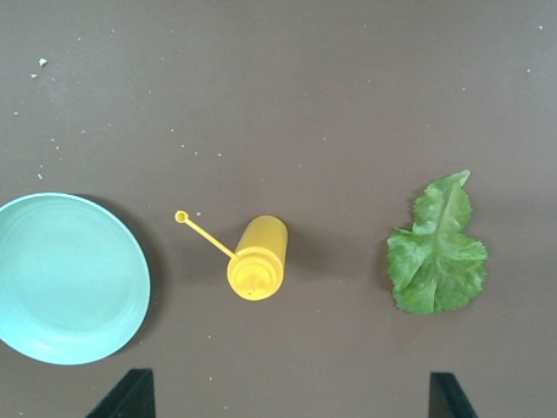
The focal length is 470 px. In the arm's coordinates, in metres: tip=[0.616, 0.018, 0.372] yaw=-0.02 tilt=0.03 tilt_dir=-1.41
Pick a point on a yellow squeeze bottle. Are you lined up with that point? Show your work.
Yellow squeeze bottle: pixel (257, 257)
Going straight down, the gripper lands at: (312, 215)
Offset right in the image ~ -0.042 m
Offset up in the image ~ -0.011 m
Image right, in the arm's axes = (cos(yaw), sin(yaw)) = (cos(-0.02), sin(-0.02)) = (1.000, -0.020)
Image up, in the arm's axes = (-sin(yaw), cos(yaw)) = (0.020, 1.000)
Move = offset right * image right + offset up * image up = -0.042 * (1.000, -0.020) + (-0.011) * (0.020, 1.000) = (-0.042, -0.010) m
Goal = tip + move = (0.616, 0.018) + (-0.042, -0.010) = (0.574, 0.008) m
Length of the move = sqrt((-0.042)**2 + (-0.010)**2) = 0.043 m
Lined up (within 0.02 m)? 0.043 >= 0.02, so no
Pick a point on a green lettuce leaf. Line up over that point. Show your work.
Green lettuce leaf: pixel (436, 262)
Going straight down, the gripper lands at: (312, 215)
Offset right in the image ~ 0.140 m
Offset up in the image ~ -0.055 m
Image right, in the arm's axes = (cos(yaw), sin(yaw)) = (cos(-0.02), sin(-0.02)) = (1.000, -0.020)
Image up, in the arm's axes = (-sin(yaw), cos(yaw)) = (0.020, 1.000)
Move = offset right * image right + offset up * image up = 0.140 * (1.000, -0.020) + (-0.055) * (0.020, 1.000) = (0.139, -0.058) m
Goal = tip + move = (0.616, 0.018) + (0.139, -0.058) = (0.755, -0.040) m
Length of the move = sqrt(0.139**2 + (-0.058)**2) = 0.151 m
Lined up before the move (within 0.02 m)? 0.151 >= 0.02, so no
